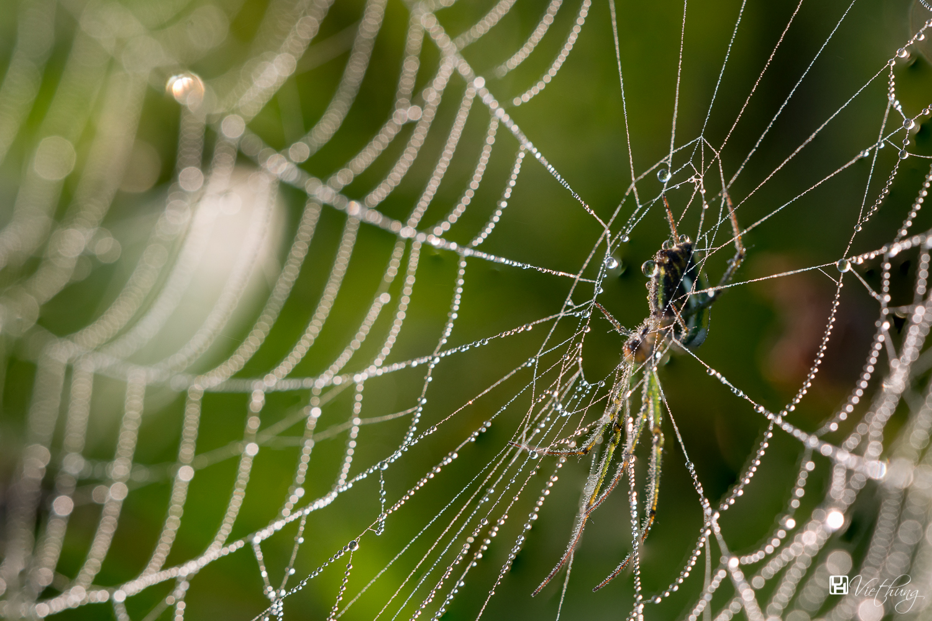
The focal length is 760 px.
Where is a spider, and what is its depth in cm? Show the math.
Position in the image: (643, 358)
Edge pixels: (537, 593), (724, 194)
Span in pixels = sqrt((724 - 537)^2 + (593 - 194)^2) = 441 px
Physical span: about 2.5 cm
Distance from the camera = focal length * physical span / span in pixels = 760 * 2.5 / 441 = 4.3 cm
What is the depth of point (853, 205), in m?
0.045
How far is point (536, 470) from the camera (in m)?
0.049
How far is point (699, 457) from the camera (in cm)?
4.6
